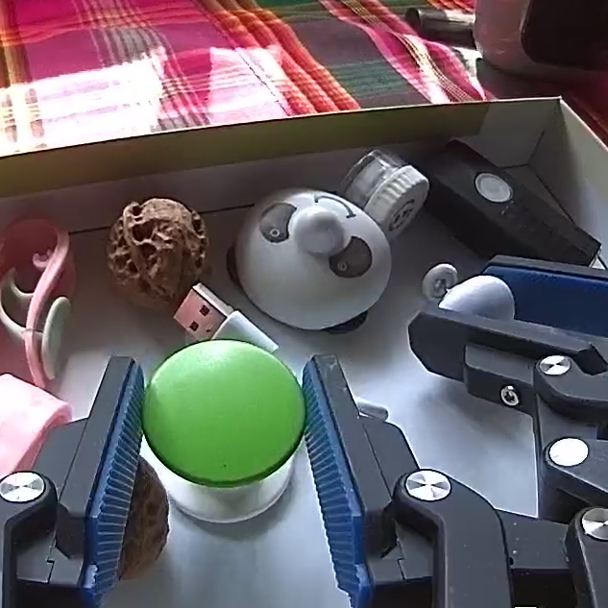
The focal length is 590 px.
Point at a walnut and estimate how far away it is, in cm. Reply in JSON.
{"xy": [155, 252], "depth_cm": 15.2}
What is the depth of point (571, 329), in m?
0.141
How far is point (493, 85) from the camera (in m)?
0.265
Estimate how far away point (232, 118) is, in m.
0.230
